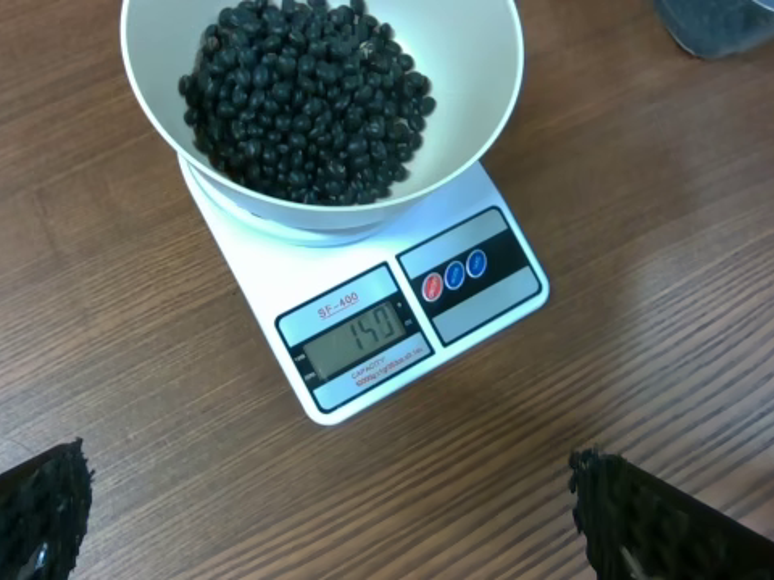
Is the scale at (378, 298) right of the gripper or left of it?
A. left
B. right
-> B
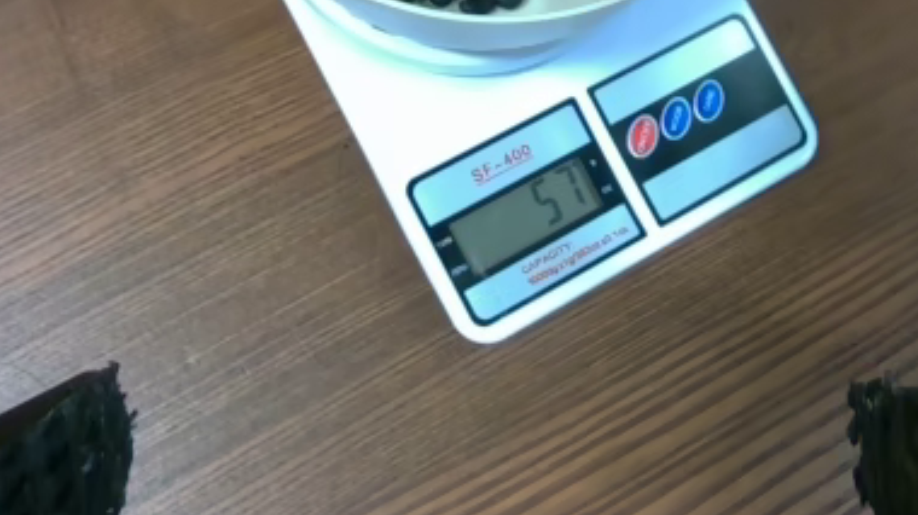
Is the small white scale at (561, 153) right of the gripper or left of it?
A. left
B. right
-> B
